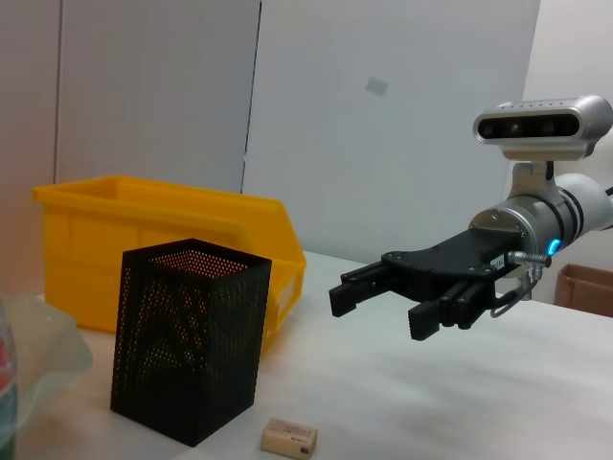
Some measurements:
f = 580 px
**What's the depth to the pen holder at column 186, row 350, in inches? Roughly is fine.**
14

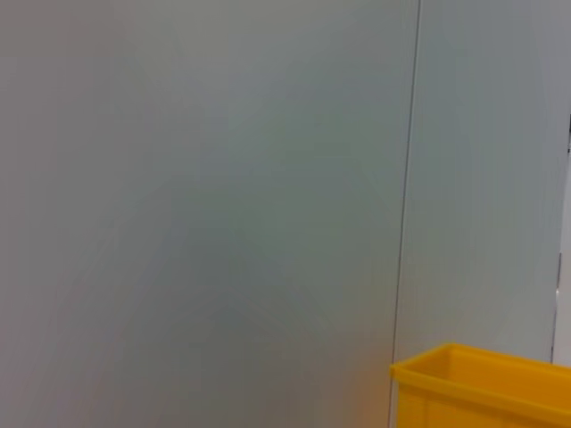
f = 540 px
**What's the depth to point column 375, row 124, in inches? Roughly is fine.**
21

